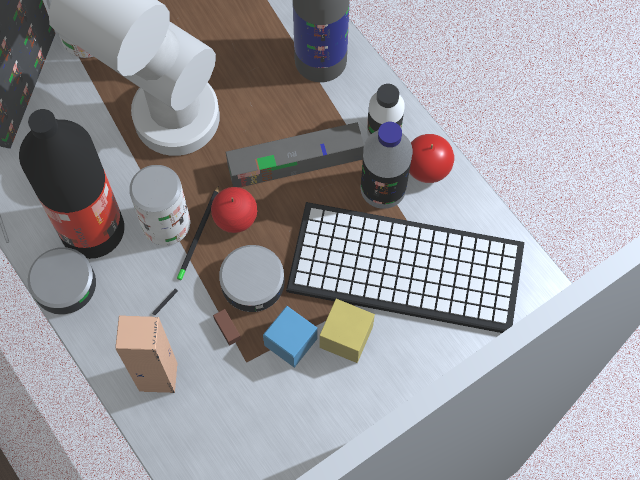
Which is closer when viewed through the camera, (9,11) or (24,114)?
(9,11)

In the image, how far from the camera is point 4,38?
4.952ft

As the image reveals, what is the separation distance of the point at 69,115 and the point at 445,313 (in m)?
0.602

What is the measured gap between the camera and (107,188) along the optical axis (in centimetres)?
144.6

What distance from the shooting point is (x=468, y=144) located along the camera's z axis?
8.680ft

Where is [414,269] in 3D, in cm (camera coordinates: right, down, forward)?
(12.6, 3.9, 153.3)

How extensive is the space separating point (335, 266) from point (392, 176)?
145 mm

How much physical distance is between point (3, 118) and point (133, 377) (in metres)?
0.416

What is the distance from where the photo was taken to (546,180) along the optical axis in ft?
8.568

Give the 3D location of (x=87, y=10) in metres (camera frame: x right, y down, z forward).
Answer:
(-0.256, -0.252, 1.267)

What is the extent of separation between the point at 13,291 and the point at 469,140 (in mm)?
1076

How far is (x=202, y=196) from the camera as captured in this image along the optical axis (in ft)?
5.220

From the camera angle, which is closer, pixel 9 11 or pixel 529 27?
pixel 9 11

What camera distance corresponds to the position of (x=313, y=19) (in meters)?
1.511

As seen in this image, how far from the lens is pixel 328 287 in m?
1.523

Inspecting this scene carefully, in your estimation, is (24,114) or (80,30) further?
(24,114)

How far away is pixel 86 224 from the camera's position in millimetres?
1454
